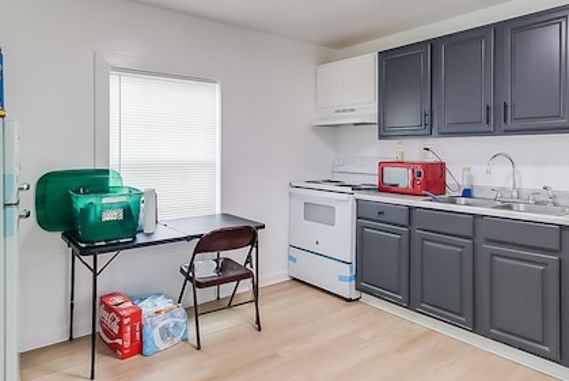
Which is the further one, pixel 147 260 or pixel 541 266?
pixel 147 260

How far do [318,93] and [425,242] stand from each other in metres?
1.98

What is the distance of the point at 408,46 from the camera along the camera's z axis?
3.27 meters

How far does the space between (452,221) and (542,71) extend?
1.14 meters

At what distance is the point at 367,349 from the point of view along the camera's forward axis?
2709mm

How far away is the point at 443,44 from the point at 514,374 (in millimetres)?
2335

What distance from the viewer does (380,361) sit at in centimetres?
256

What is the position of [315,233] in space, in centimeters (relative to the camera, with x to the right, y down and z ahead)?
(29, 39, 373)

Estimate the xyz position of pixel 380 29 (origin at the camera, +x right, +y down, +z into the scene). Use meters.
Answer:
(0.92, -1.54, 3.62)

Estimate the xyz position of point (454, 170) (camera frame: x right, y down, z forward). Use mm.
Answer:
(1467, -177, 3372)

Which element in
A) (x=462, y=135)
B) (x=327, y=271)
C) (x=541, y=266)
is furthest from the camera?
(x=327, y=271)

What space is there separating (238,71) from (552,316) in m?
2.95

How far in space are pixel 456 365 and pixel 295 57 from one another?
118 inches

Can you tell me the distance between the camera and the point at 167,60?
3.10m

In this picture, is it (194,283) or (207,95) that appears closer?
(194,283)

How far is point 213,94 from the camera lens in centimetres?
343

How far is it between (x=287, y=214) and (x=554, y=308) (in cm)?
232

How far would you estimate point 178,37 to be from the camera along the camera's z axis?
315cm

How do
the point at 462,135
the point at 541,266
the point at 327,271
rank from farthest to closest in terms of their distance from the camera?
the point at 327,271, the point at 462,135, the point at 541,266

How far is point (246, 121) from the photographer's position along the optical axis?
11.9 ft

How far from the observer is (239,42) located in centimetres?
353

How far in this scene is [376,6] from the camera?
302 centimetres

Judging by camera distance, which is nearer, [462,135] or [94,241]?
[94,241]
